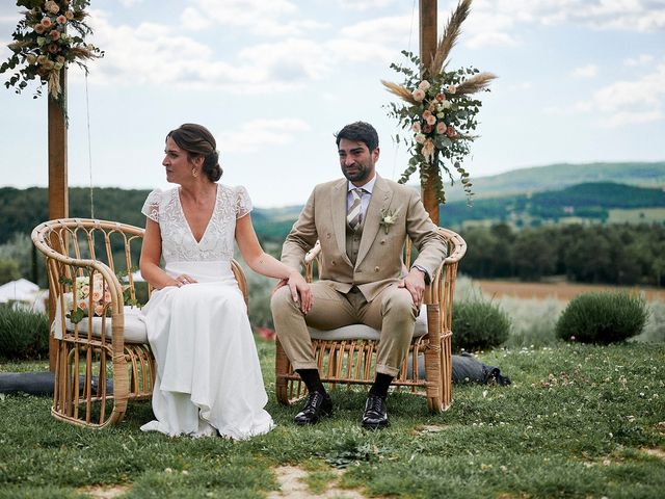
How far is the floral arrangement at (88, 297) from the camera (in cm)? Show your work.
Endpoints: (66, 277), (74, 323)
Real size ≈ 26.4 cm
Apparent size = √((74 - 66)² + (323 - 277)²) = 47 px
Focal length ≈ 800 px
Depth = focal length × real size / apparent size = 800 × 26.4 / 47 = 449.4 cm
